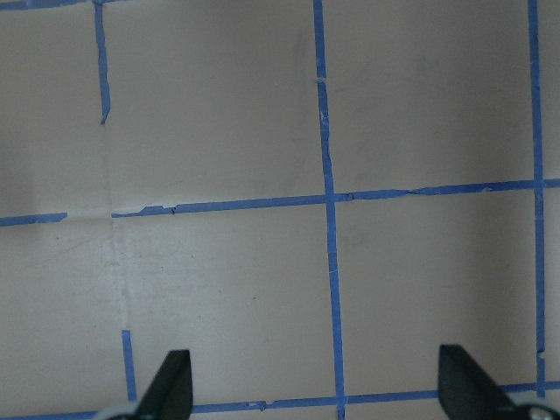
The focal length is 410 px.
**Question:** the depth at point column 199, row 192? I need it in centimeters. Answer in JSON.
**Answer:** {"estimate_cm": 46.5}

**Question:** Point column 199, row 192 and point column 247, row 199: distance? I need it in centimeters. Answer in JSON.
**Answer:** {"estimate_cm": 5.5}

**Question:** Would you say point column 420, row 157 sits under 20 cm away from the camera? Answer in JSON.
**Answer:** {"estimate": false}

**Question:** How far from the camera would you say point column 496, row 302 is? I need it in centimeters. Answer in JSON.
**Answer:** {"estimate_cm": 47.2}

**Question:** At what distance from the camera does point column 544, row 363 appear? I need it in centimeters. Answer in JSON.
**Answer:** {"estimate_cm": 47.7}

